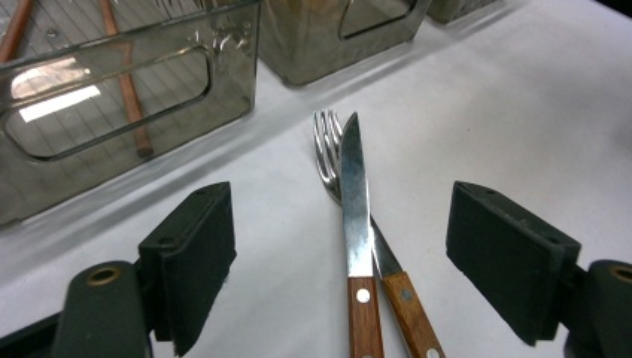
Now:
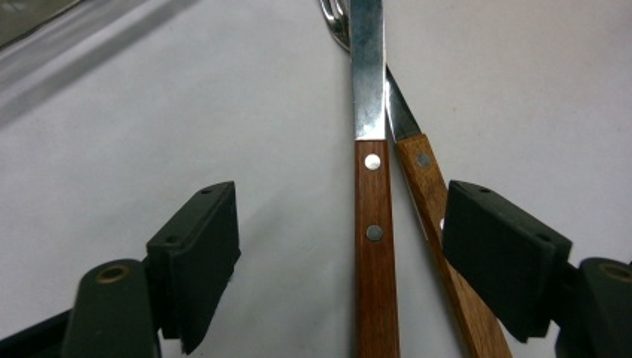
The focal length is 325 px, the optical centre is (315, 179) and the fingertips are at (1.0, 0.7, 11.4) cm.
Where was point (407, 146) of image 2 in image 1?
[392, 283]
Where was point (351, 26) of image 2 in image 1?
[342, 185]
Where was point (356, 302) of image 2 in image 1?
out of view
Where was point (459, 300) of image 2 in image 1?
out of view
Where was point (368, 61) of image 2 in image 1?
[357, 213]
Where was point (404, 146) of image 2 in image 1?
[389, 282]
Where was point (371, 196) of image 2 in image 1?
[364, 327]
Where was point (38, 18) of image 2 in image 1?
[106, 175]
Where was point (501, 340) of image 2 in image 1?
out of view
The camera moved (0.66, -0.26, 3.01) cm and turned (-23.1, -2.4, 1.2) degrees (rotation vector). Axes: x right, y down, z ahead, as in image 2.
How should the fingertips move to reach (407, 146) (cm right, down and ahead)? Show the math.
Match in image 1: (392, 283)
Lens distortion: small
With the camera's turn undone = (392, 283) rotated by (23.1, 2.4, -1.2) degrees = (404, 147)
Parallax in x = 404 - 407 = -3 px, too small to triangulate
Estimated depth: about 13.1 cm
Right of the camera = (x - centre x) * depth / focal length = (407 - 315) * 13.1 / 325 = 3.7 cm
Down from the camera = (y - centre y) * depth / focal length = (146 - 179) * 13.1 / 325 = -1.3 cm
Offset = (right, down, depth) - fingertips = (3.7, -1.3, 13.1) - (1.0, 0.7, 11.4) = (2.7, -2.0, 1.7) cm
Between the fingers? no
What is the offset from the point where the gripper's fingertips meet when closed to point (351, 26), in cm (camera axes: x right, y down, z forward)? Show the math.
Match in image 1: (342, 185)
Lens distortion: small, but there's too little parallax to triangulate reliably
Estimated depth: about 14.0 cm
Right of the camera = (x - centre x) * depth / focal length = (351 - 315) * 14.0 / 325 = 1.6 cm
Down from the camera = (y - centre y) * depth / focal length = (26 - 179) * 14.0 / 325 = -6.6 cm
Offset = (right, down, depth) - fingertips = (1.6, -6.6, 14.0) - (1.0, 0.7, 11.4) = (0.6, -7.3, 2.6) cm
Between the fingers? no
